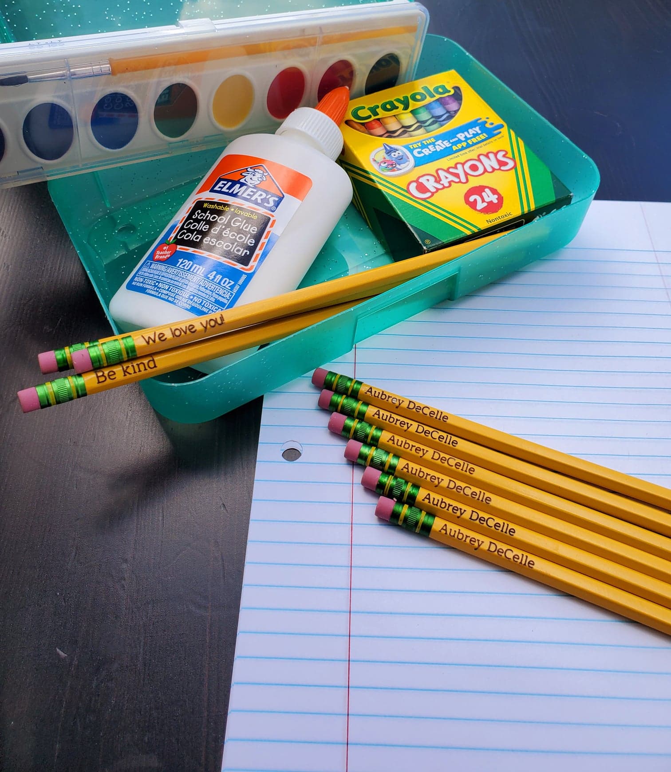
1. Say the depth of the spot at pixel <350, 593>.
39.0cm.
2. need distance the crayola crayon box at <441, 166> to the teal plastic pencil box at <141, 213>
13.2cm.
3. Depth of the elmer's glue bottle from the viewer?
42.2cm.
